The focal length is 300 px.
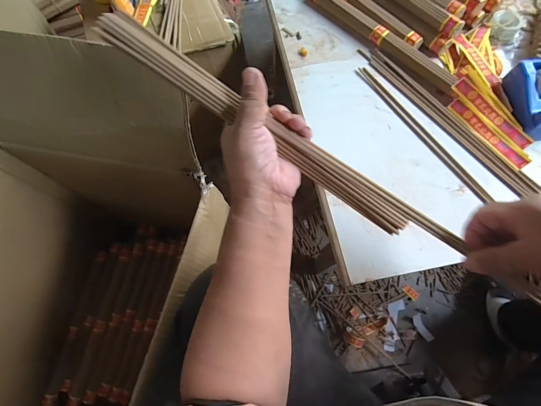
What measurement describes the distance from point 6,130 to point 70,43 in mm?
189

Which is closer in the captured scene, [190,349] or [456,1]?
[190,349]

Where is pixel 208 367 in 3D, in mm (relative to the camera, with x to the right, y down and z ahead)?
(-49, 132, 242)

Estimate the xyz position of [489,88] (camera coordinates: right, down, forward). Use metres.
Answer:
(0.309, -0.161, 0.406)

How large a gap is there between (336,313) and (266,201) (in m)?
0.572

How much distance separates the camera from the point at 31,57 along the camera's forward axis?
0.343 metres

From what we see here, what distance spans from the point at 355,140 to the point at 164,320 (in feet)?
1.107

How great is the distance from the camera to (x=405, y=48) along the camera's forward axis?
17.62 inches

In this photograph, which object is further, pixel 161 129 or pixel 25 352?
pixel 25 352

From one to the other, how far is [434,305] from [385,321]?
130 mm

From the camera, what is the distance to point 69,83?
1.168ft

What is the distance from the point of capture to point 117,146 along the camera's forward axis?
0.406 metres

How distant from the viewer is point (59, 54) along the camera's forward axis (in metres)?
0.335

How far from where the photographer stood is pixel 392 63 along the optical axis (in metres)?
0.453

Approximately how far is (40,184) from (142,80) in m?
0.368

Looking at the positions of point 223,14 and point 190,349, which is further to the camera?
point 223,14

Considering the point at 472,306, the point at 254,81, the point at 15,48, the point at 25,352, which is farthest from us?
the point at 472,306

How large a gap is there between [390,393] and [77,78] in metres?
0.778

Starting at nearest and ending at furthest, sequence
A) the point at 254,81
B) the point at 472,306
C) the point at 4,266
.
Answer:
the point at 254,81, the point at 4,266, the point at 472,306

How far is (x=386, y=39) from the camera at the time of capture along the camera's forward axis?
17.94 inches

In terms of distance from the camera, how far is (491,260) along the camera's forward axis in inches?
9.38

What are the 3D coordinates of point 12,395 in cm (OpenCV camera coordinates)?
(-46.1, 34.4, 55.1)

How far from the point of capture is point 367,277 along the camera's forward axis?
1.129 ft
